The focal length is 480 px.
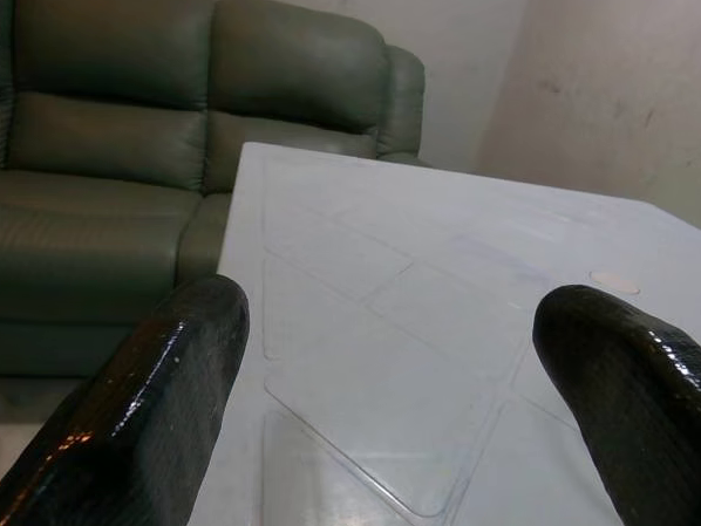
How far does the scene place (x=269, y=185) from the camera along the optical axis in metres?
0.577

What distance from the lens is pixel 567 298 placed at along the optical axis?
0.093 m

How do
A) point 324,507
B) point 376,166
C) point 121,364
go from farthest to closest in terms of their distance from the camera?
point 376,166, point 324,507, point 121,364

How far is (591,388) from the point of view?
0.083 meters

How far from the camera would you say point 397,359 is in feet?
0.974

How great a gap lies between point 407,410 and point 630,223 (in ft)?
2.137

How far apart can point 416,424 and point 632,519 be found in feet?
0.588

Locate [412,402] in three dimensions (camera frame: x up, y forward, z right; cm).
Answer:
(-7.6, 26.1, 3.4)

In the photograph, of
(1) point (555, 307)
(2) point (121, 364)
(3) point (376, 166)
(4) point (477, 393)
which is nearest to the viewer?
(2) point (121, 364)

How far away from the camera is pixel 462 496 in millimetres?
210

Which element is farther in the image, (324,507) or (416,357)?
(416,357)

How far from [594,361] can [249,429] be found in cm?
17.7

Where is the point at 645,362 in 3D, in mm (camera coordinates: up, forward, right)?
(-15, 69, 43)

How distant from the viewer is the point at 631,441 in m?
0.072

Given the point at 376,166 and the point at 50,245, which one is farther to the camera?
the point at 50,245

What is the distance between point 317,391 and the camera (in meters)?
0.255

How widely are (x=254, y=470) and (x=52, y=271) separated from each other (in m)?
0.905

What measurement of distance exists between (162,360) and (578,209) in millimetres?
809

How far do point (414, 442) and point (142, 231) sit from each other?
3.043ft

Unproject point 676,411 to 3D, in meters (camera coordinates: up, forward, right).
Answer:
(-0.020, 0.063, 0.044)

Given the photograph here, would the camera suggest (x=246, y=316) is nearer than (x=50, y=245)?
Yes

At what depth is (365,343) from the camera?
0.305 metres

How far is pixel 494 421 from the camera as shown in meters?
0.260
